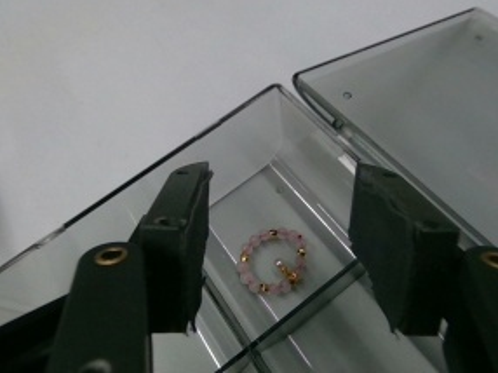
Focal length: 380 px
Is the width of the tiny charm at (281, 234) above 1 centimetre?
Yes.

